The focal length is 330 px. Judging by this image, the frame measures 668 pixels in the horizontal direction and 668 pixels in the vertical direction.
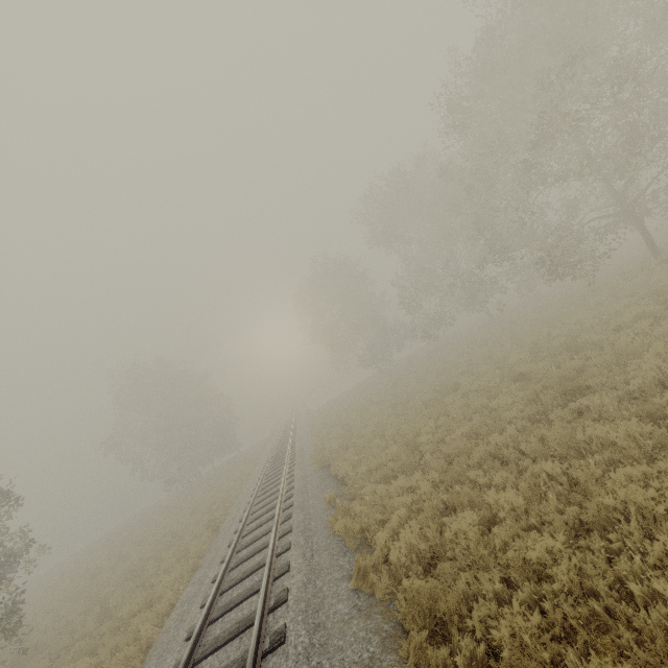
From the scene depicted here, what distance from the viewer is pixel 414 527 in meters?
7.04

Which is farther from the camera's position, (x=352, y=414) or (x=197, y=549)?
(x=352, y=414)

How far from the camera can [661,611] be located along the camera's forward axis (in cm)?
343

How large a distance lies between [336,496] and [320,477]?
2875mm

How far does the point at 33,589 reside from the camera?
1163 inches

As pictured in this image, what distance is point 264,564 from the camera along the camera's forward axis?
8.48m

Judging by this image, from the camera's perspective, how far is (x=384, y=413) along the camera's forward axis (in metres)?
20.0

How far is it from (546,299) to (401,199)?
1464 centimetres

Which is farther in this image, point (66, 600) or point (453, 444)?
point (66, 600)

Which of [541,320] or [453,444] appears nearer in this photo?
[453,444]

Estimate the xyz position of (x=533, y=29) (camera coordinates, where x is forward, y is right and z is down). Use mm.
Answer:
(17766, 10632, -16183)

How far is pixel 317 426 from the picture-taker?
29.1m

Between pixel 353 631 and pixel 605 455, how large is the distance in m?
5.21

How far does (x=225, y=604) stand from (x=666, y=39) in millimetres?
27945

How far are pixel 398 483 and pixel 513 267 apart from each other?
2754 centimetres

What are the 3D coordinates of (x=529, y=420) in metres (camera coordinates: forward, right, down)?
(9.49, 5.56, 2.45)

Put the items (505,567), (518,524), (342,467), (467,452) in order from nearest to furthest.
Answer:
(505,567), (518,524), (467,452), (342,467)

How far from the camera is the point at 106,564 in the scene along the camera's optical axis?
22.8m

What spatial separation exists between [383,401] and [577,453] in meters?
17.0

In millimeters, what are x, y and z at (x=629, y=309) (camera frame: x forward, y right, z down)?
(12258, 10860, -900)

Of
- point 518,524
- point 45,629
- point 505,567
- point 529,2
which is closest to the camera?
point 505,567
